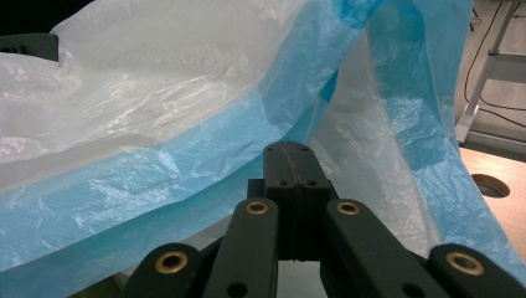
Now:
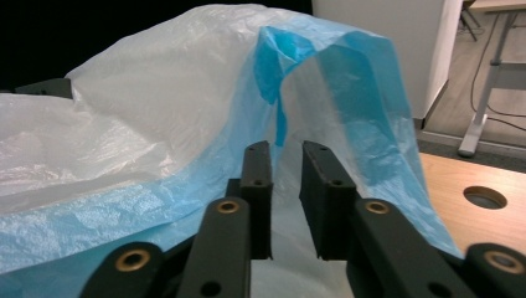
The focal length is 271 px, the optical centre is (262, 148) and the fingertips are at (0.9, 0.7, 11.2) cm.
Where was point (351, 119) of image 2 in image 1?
[393, 94]
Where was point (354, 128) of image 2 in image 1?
[396, 104]
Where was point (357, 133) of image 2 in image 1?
[400, 110]
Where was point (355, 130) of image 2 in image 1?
[397, 107]
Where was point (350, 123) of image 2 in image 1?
[392, 98]
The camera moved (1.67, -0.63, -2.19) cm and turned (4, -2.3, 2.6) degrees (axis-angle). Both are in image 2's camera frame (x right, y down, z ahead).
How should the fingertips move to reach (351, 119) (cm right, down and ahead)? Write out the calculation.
Match in image 1: (393, 94)
Lens distortion: small
Without the rotation = (393, 94) rotated by (-4, 2.3, -2.6) degrees = (403, 106)
Disparity in x = 403 − 351 = 52 px
Pixels from centre = 403 − 262 = 141 px
Depth = (focal length × move right − pixels from centre × move ahead) / disparity = (271 × 1.67 − 141 × (-2.19)) / 52 = (452.57 − (-308.79)) / 52 = 761.36 / 52 = 14.6 cm
Right of the camera = (x − centre x) × depth / focal length = (351 − 262) × 14.6 / 271 = 4.8 cm
Down from the camera = (y − centre y) × depth / focal length = (119 − 148) × 14.6 / 271 = -1.6 cm
From the fingertips = (right, down, depth) − fingertips = (4.8, -1.6, 14.6) − (0.9, 0.7, 11.2) = (3.9, -2.3, 3.4) cm
Between the fingers? no
